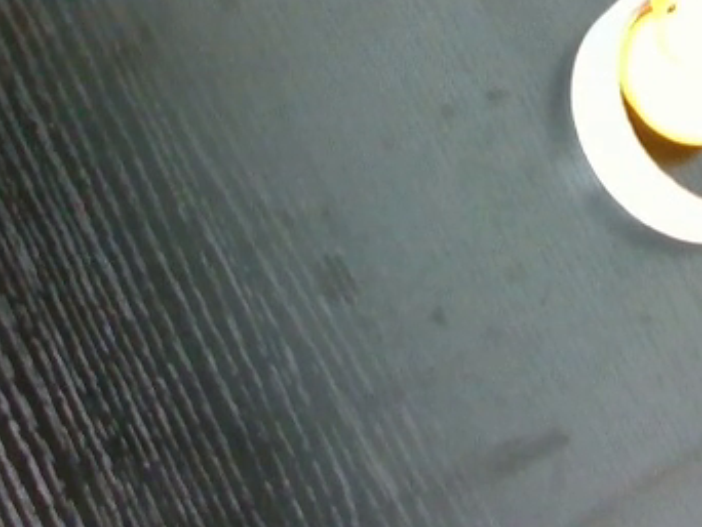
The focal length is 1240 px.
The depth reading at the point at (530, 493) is 14.4 inches.
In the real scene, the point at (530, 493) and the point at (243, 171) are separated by 5.0 inches, point to point.
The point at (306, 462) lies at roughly 13.6 inches from the camera.
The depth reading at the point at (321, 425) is 13.8 inches.
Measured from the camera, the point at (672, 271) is 15.8 inches away.
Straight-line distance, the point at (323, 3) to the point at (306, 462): 5.5 inches.
